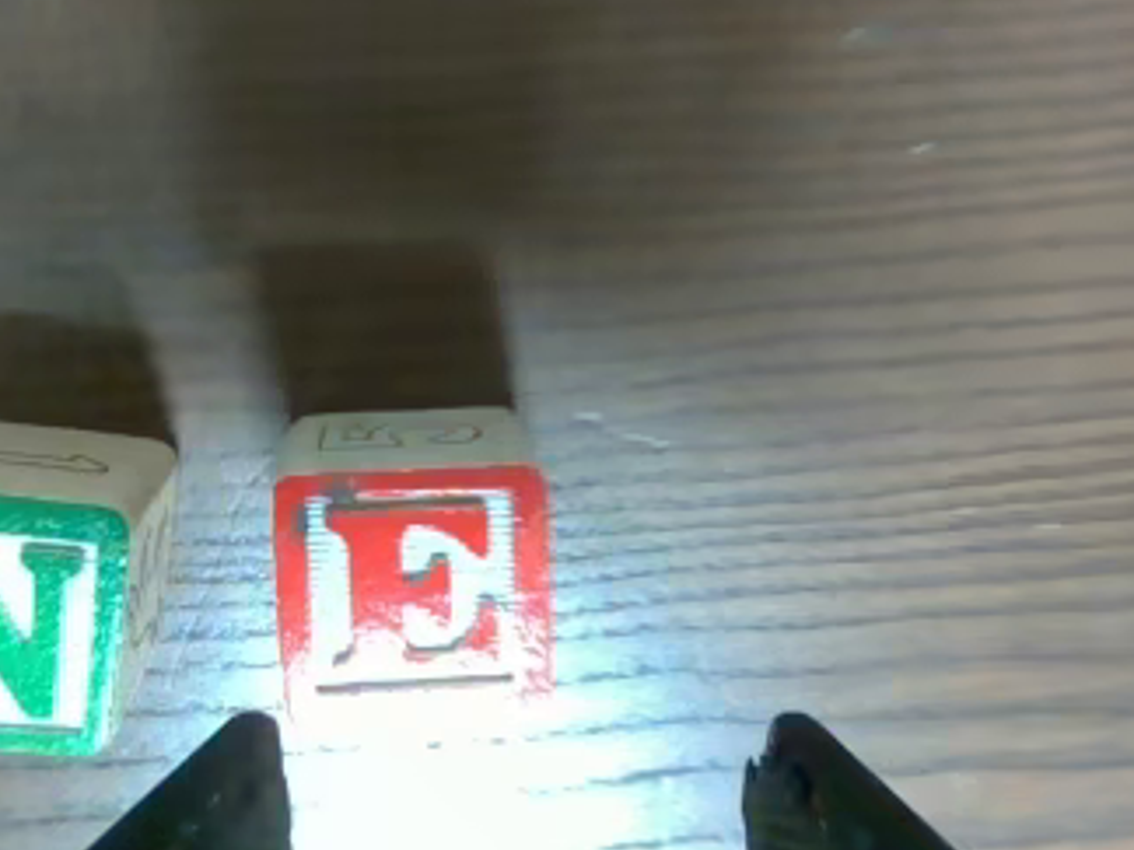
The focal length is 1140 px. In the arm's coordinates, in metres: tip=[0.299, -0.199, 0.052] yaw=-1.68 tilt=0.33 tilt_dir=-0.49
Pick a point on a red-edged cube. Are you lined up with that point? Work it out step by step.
Red-edged cube: pixel (411, 487)
Spot straight below the gripper: (463, 634)
Offset right in the image ≈ -0.006 m
Offset up in the image ≈ 0.017 m
Image right, in the arm's axes = (cos(yaw), sin(yaw)) = (cos(-1.68), sin(-1.68)) = (-0.109, -0.994)
Image up, in the arm's axes = (-sin(yaw), cos(yaw)) = (0.994, -0.109)
Move = offset right × image right + offset up × image up = -0.006 × (-0.109, -0.994) + 0.017 × (0.994, -0.109) = (0.018, 0.004) m
Target = tip + move = (0.299, -0.199) + (0.018, 0.004) = (0.317, -0.195) m
Distance to move = √(0.018² + 0.004²) = 0.018 m
Lined up (within 0.02 m)? 0.018 < 0.02, so yes
